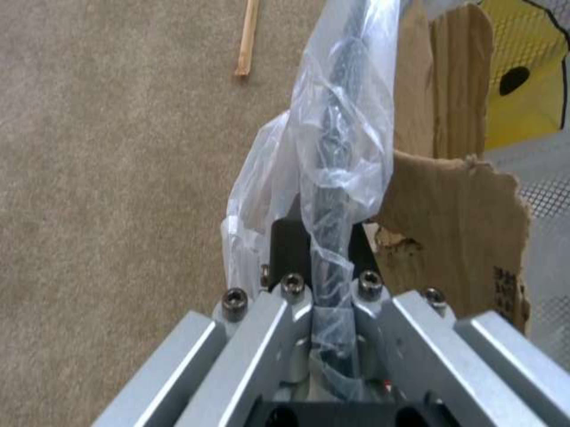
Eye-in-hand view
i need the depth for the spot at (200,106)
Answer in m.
0.441 m

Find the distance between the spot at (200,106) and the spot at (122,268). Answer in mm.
207 mm

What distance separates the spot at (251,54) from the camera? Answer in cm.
48.8 cm

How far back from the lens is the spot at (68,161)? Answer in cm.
38.4 cm

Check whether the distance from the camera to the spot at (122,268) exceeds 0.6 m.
no

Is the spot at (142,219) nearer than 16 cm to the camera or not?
no

